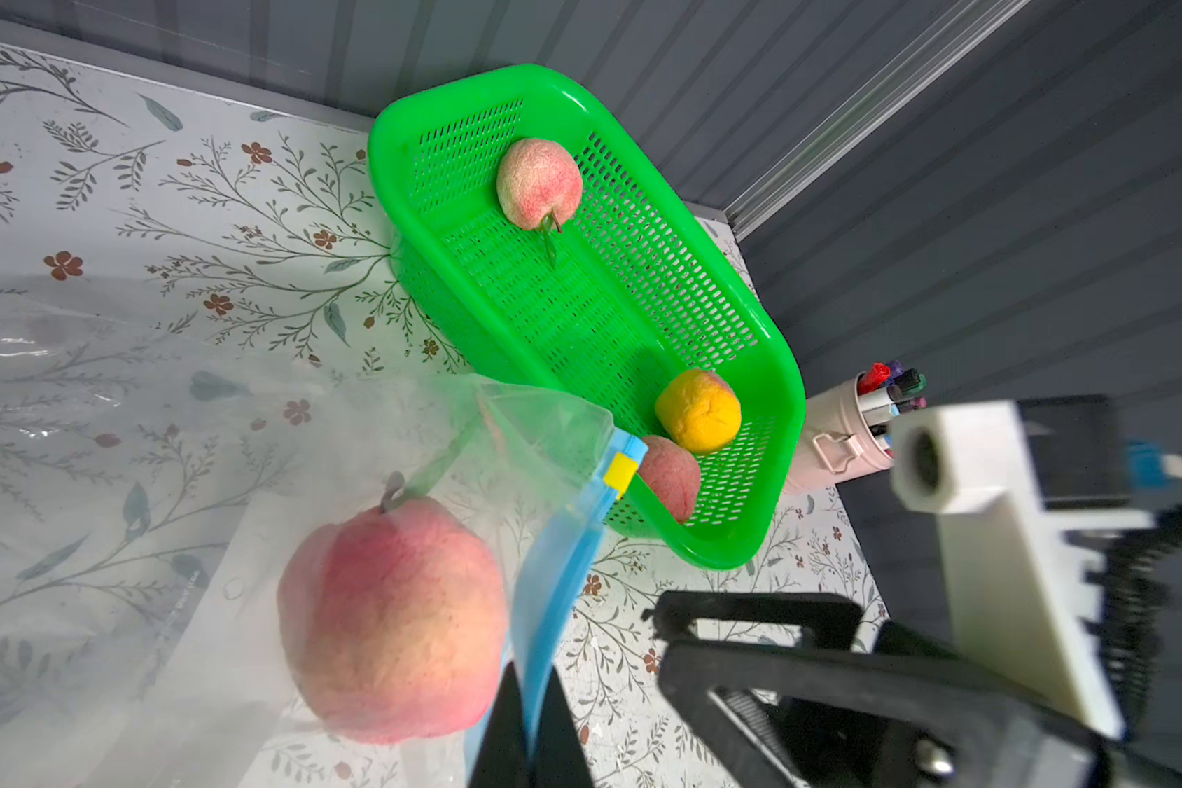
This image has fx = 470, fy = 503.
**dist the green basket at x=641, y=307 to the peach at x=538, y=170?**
0.167 m

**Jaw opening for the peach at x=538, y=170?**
0.075 m

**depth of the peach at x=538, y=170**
0.394 m

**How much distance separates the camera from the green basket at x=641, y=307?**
0.489 m

